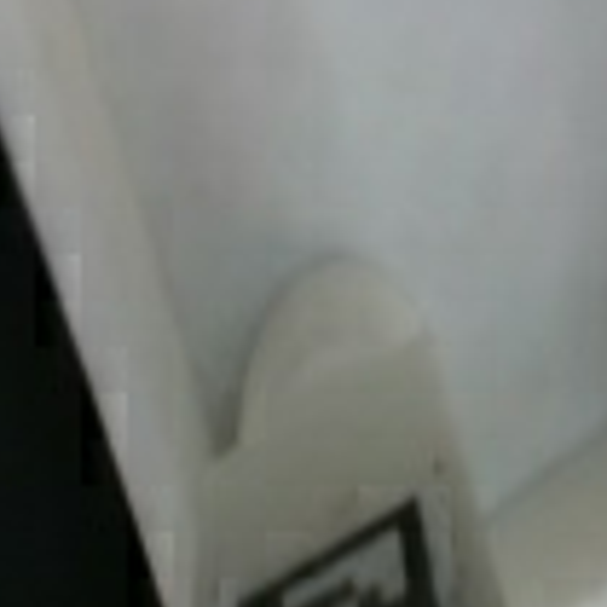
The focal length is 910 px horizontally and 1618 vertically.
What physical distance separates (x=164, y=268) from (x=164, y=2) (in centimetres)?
2.3

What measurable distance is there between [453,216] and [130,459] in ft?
0.19

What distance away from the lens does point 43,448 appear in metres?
0.15

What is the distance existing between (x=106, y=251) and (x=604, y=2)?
0.259 feet

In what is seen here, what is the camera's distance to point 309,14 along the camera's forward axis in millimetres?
141

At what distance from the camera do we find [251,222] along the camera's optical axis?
145 millimetres

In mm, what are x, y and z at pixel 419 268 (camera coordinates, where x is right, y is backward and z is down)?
(19, -148, -3)

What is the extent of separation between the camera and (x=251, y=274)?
5.77 inches

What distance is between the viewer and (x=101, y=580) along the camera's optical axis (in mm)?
154

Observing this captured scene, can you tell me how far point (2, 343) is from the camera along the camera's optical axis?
0.483 feet

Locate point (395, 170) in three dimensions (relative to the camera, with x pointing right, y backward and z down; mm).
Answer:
(15, -145, -12)

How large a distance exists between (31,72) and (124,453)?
0.03 meters

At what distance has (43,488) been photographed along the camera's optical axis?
0.15 m

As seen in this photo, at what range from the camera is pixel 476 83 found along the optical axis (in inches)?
5.64

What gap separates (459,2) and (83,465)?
0.240ft

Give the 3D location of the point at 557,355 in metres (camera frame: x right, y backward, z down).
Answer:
(0.043, -0.151, 0.005)

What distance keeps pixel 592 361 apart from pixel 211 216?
2.55 inches

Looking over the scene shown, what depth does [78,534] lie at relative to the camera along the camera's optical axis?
153 mm
